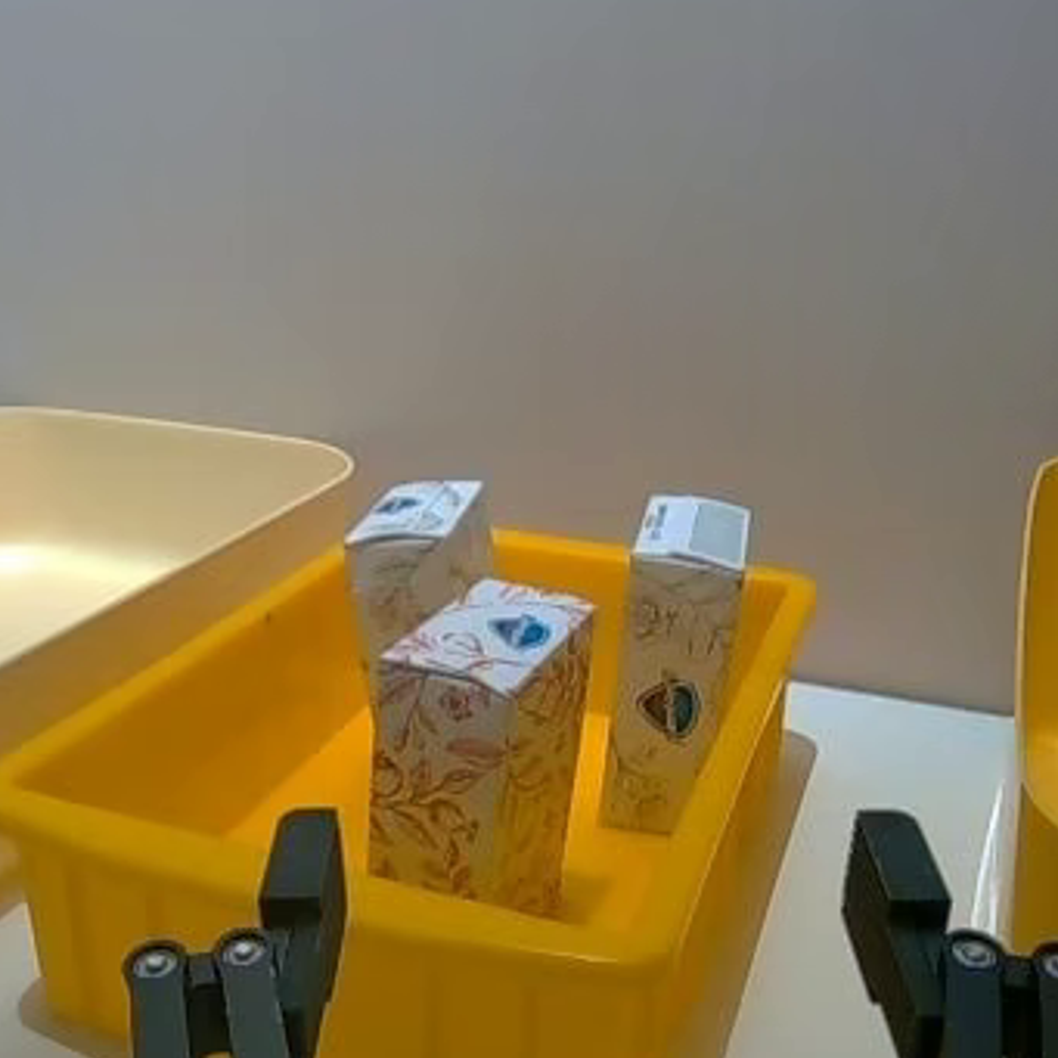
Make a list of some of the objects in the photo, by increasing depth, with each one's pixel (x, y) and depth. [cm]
1. floral cardboard box: [479, 708]; 28.9 cm
2. floral cardboard box: [687, 560]; 36.9 cm
3. floral cardboard box: [420, 547]; 37.7 cm

